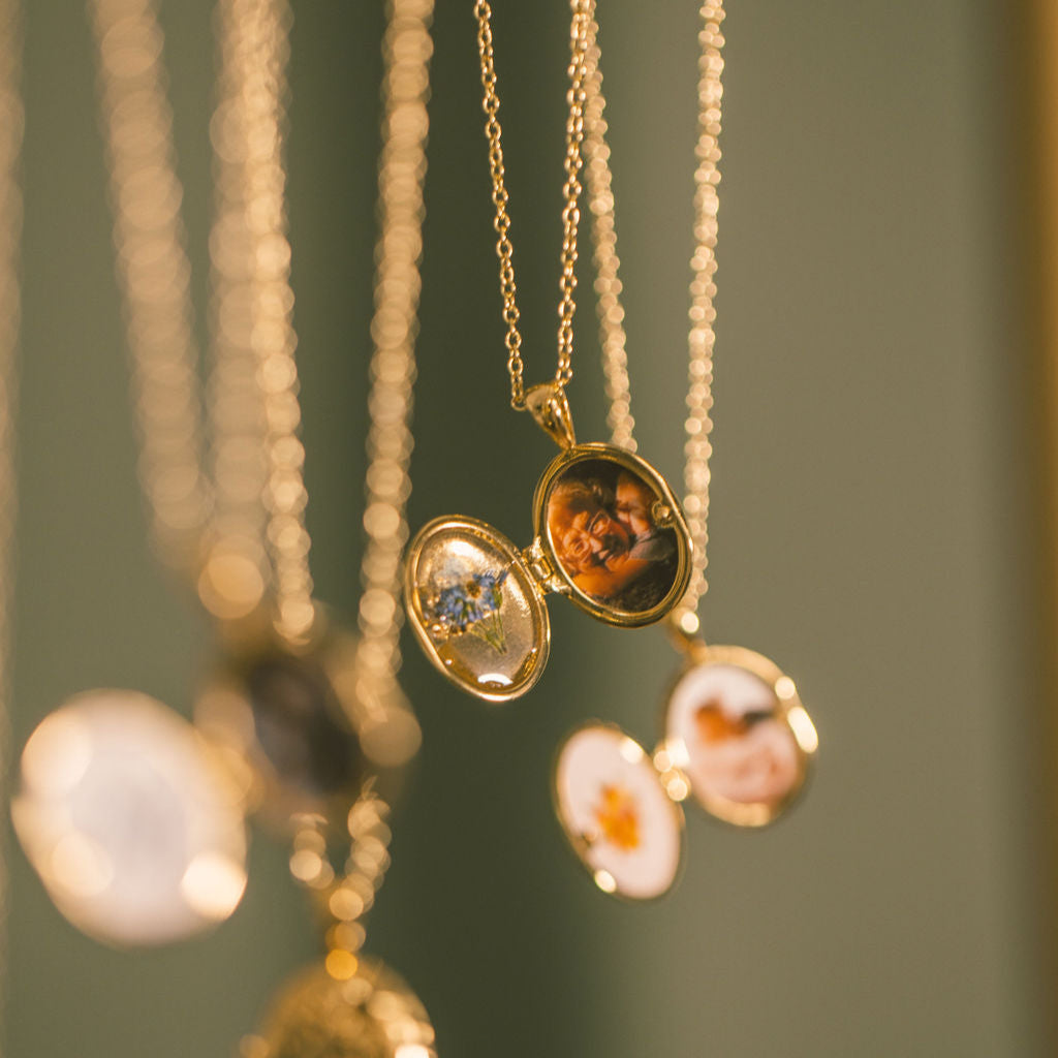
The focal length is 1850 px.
> Is the spot at x=318, y=742 nearer than 24 cm to the camera or not?
yes
> What's the depth to the spot at x=615, y=476, in cm?
about 10.5 cm
> how far is the spot at x=5, y=442 from the blurred white pendant near x=130, y=821 in real life
Use cm.
about 5.4 cm
> please estimate depth for the blurred white pendant near x=130, y=821
Use cm.
about 14.8 cm
> Depth reading at the spot at x=819, y=187, in cm?
about 15.8 cm
> Need depth of the spot at x=5, y=442 from the camera. Use cm.
about 18.6 cm
> Can you estimate how far the spot at x=819, y=187 is from the spot at x=615, y=476, in cm?
about 6.2 cm
